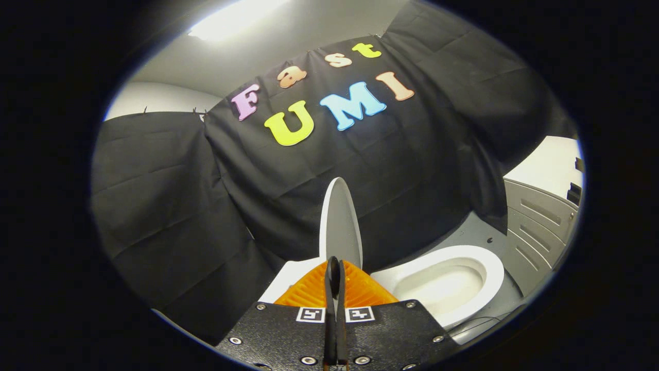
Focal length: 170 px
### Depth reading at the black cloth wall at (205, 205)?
Approximately 0.845 m

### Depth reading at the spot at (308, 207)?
Approximately 1.054 m

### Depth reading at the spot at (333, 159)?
Approximately 1.005 m

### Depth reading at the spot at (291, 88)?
Approximately 0.945 m

